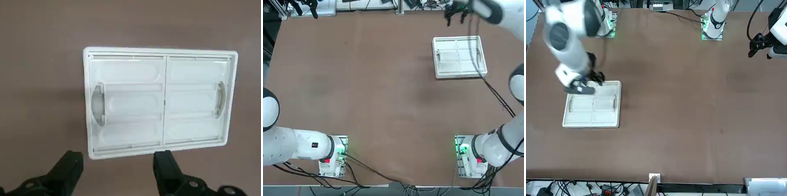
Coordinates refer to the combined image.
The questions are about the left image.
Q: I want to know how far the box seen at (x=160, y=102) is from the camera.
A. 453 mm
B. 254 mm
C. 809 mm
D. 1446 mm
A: A
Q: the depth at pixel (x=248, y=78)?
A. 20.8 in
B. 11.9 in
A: A
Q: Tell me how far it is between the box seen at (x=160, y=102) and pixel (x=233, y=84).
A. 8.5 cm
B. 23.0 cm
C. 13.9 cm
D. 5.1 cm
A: B
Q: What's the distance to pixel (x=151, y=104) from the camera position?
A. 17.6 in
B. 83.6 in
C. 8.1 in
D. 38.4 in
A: A
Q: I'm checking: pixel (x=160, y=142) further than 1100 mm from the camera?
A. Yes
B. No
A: B
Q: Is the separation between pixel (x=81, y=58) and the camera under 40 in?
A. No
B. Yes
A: B
